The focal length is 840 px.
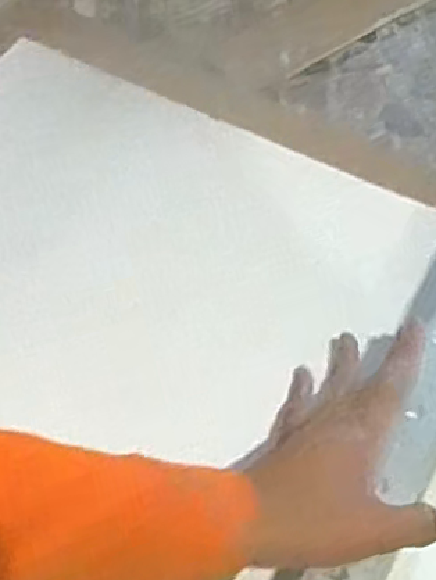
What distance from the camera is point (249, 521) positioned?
39.2 centimetres

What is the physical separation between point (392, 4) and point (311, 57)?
0.100 m

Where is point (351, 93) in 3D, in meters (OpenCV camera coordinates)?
(0.114, -0.168, 0.706)

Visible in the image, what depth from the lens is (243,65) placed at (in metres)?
0.714

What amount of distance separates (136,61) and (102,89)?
5.5cm

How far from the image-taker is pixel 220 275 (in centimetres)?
66.5

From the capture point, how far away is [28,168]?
2.241 feet

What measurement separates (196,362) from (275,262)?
10.0cm

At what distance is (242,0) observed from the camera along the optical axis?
30.49 inches

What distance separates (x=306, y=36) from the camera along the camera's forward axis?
73.4 centimetres

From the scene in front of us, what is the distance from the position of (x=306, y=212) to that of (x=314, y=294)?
6.4 centimetres

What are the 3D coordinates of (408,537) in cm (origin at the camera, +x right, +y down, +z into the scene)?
(9.8, 12.7, 43.3)

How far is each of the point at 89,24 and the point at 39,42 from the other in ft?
0.175

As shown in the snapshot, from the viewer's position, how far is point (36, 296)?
26.86 inches

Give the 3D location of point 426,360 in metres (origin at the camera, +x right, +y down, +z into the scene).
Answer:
(0.123, 0.041, 0.492)

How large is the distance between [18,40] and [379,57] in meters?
0.318

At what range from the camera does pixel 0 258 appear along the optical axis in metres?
0.682

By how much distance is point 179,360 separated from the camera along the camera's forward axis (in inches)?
26.22
